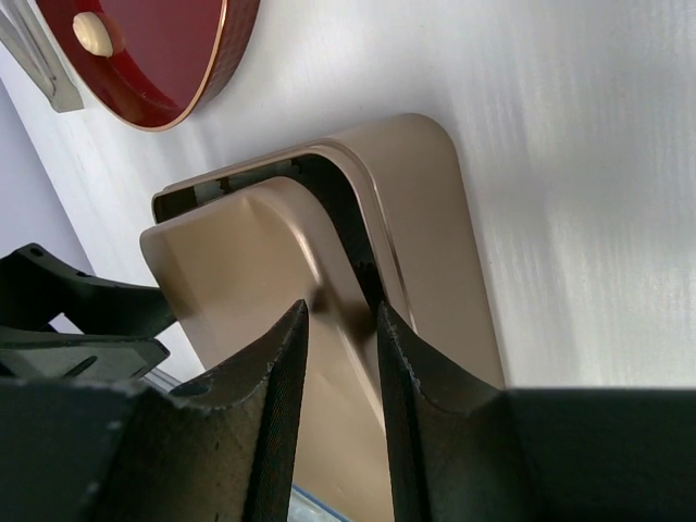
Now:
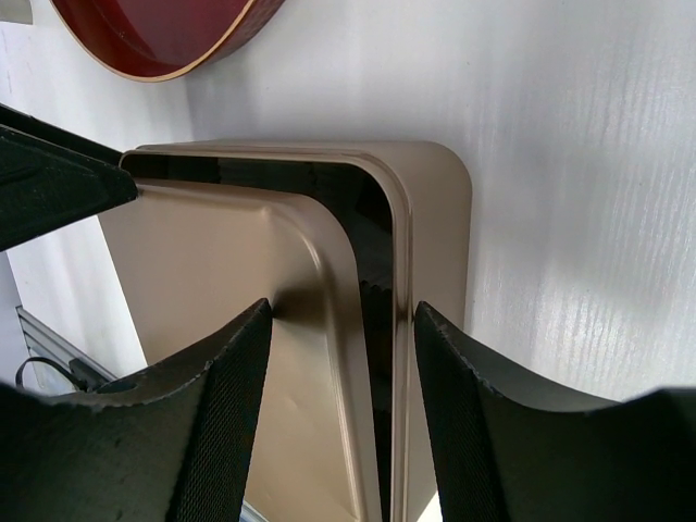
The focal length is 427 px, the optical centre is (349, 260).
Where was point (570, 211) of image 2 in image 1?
[557, 146]
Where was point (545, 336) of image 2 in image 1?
[568, 284]
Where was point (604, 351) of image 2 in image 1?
[633, 287]
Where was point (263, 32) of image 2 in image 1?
[246, 55]
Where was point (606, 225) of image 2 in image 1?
[598, 151]
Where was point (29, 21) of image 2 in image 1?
[81, 106]
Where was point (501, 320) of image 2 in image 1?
[521, 276]
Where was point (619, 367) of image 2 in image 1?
[654, 300]
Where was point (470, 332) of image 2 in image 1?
[495, 295]
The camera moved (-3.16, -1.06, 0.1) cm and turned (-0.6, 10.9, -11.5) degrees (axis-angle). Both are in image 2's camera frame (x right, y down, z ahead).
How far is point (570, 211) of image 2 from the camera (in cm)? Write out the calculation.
Same point in image 1: (557, 146)
Lens distortion: small
With the camera's turn undone = (557, 146) rotated by (0.6, -10.9, 11.5) degrees = (482, 183)
Shift in x = 482 - 570 = -88 px
Pixels from centre = 482 - 349 = 133 px
Depth = (focal length · move right - pixels from centre · move ahead) / shift = (427 · (-3.16) - 133 · 0.1) / (-88) = (-1349.32 - 13.3) / (-88) = -1362.62 / (-88) = 15.5 cm
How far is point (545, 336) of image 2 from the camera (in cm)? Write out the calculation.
Same point in image 1: (568, 284)
Lens distortion: small
With the camera's turn undone = (568, 284) rotated by (0.6, -10.9, 11.5) degrees = (466, 310)
Shift in x = 466 - 545 = -79 px
Pixels from centre = 466 - 349 = 117 px
Depth = (focal length · move right - pixels from centre · move ahead) / shift = (427 · (-3.16) - 117 · 0.1) / (-79) = (-1349.32 - 11.7) / (-79) = -1361.02 / (-79) = 17.2 cm
